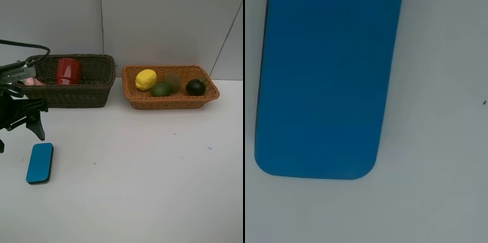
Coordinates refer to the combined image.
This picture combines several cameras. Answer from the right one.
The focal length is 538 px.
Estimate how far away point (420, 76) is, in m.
0.22
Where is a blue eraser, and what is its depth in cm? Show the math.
Position in the image: (332, 38)
Endpoints: (264, 32), (394, 45)
Size in pixels = sqrt((394 - 264)**2 + (45 - 32)**2) = 131 px
Real size ~ 4.9 cm
Depth = focal length * real size / size in pixels = 538 * 4.9 / 131 = 20.1 cm
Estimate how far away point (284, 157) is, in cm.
20.7
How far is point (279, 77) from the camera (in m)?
0.20
